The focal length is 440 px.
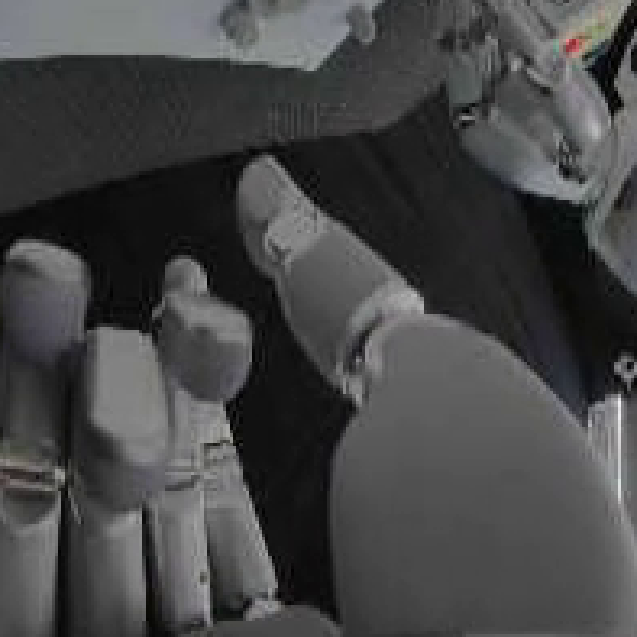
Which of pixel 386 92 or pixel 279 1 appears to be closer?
pixel 279 1

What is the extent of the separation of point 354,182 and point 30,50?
123.2cm

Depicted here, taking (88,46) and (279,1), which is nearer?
(88,46)

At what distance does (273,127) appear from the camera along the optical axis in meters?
0.45

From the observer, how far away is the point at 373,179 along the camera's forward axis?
4.698 feet

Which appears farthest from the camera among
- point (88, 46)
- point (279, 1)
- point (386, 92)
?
point (386, 92)

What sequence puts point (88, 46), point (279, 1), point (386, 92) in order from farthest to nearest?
point (386, 92), point (279, 1), point (88, 46)

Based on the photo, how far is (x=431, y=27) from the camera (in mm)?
450

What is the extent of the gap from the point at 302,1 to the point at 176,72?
0.09 meters

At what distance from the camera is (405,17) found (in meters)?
0.39

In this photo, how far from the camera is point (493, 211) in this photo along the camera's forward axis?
217.0 cm

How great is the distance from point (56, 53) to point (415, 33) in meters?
0.39

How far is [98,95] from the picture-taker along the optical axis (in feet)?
0.73

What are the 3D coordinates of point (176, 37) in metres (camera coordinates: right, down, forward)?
(-0.079, -0.131, 0.224)

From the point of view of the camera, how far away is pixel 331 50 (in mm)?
365

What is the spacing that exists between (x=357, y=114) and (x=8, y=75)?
49.0cm

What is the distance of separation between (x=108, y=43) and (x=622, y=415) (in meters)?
3.32

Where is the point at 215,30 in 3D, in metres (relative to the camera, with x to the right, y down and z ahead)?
(-0.060, -0.141, 0.241)

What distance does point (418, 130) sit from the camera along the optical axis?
1.77m

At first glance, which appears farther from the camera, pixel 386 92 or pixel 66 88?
pixel 386 92

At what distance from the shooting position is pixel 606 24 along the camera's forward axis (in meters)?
1.29

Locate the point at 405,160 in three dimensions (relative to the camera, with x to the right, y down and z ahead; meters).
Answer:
(0.339, -0.488, 1.637)
